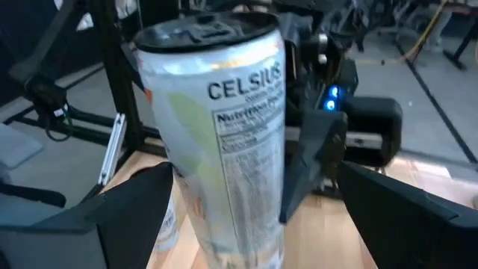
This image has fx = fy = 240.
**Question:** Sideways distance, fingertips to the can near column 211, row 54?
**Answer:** Left 1.9 cm

